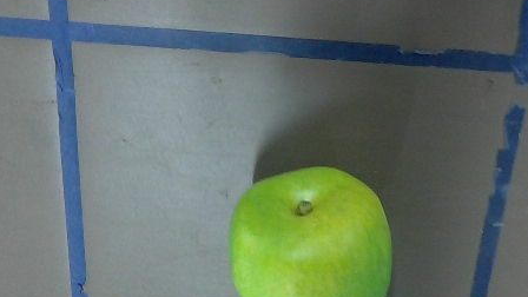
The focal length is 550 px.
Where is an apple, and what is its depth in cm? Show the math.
Pixel: (309, 228)
Endpoints: (230, 252), (391, 252)
Size in the image = 391 - 230 = 161 px
True size ≈ 7.5 cm
Depth = focal length × true size / size in the image = 550 × 7.5 / 161 = 25.6 cm
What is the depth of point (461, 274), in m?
0.318
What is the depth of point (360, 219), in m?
0.246
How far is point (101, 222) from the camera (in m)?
0.319
